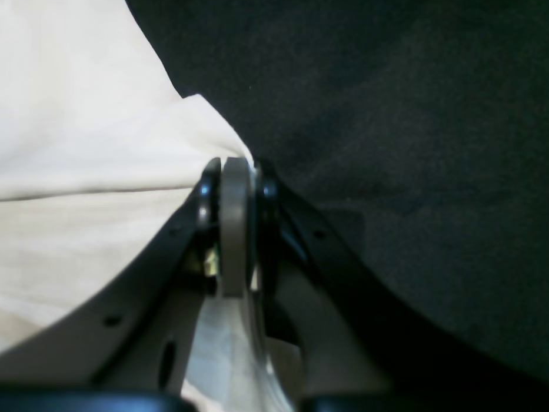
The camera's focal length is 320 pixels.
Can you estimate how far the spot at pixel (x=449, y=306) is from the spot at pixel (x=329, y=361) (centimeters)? 13.5
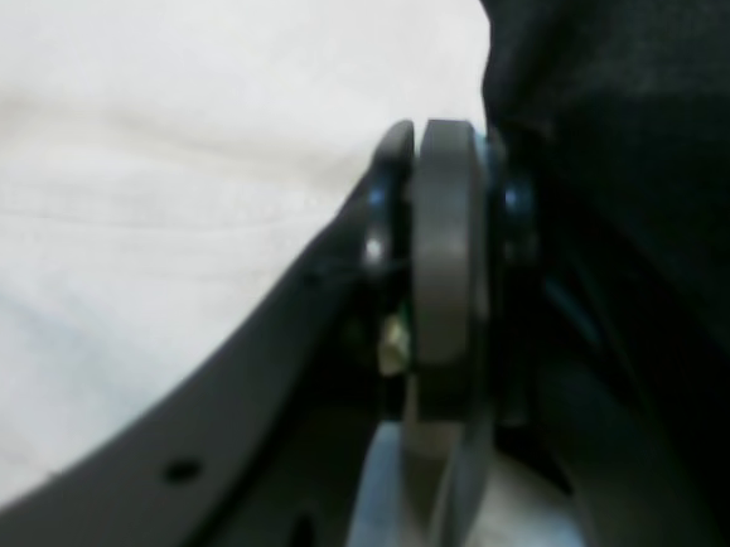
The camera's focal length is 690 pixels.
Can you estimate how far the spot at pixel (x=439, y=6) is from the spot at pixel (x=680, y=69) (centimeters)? 4.1
